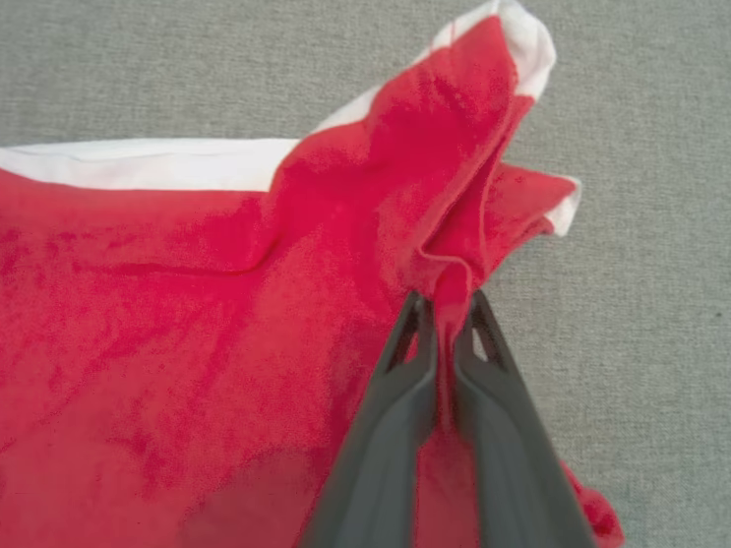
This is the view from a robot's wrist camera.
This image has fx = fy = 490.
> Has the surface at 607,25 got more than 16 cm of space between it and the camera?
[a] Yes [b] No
a
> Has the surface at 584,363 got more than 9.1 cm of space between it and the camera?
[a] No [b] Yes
b
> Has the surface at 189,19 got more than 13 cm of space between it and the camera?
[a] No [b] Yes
b
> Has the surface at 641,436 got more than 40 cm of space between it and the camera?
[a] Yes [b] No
b
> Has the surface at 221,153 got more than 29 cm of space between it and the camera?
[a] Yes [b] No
b
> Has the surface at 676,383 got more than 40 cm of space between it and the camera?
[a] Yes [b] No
b
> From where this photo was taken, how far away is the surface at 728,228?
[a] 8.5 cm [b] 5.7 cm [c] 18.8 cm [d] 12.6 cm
c
